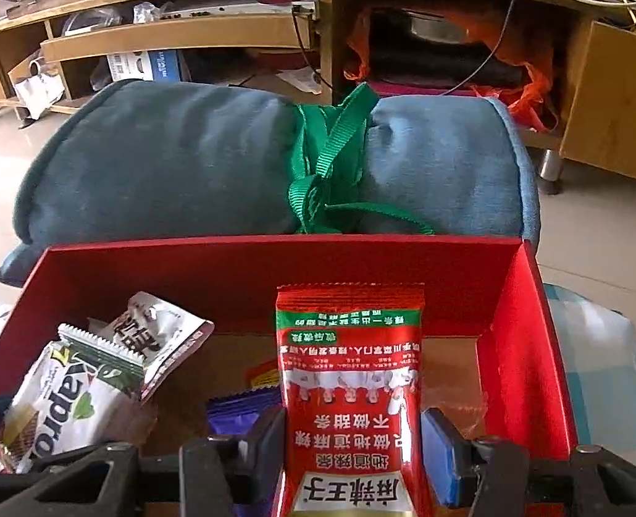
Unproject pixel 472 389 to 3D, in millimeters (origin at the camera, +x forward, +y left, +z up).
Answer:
(232, -83, -70)

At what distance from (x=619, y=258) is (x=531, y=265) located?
2.035ft

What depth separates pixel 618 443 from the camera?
7.74 inches

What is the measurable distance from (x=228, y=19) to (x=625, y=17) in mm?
619

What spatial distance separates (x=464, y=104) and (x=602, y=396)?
0.24 metres

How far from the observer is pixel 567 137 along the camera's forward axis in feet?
2.08

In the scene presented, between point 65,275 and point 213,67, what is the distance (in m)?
0.81

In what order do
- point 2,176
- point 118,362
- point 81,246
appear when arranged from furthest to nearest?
1. point 2,176
2. point 81,246
3. point 118,362

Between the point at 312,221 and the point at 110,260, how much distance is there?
12.2cm

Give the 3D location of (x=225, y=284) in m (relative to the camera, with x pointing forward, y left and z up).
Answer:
(0.253, 0.051, -0.014)

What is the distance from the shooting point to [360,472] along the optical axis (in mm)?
127

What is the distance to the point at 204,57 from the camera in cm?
91.1

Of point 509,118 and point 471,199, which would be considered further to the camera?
point 509,118

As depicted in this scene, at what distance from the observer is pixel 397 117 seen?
339mm

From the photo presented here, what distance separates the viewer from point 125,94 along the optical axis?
33.8cm

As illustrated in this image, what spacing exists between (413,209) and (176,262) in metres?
0.14

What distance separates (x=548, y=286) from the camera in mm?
277

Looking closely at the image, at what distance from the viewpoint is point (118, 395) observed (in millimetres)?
168

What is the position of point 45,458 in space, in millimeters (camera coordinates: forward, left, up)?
(147, 111, -75)

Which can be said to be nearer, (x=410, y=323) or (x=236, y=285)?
(x=410, y=323)

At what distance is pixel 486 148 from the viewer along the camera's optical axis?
0.30 metres

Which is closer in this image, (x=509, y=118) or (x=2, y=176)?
(x=509, y=118)

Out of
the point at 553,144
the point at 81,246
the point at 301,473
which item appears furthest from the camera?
the point at 553,144
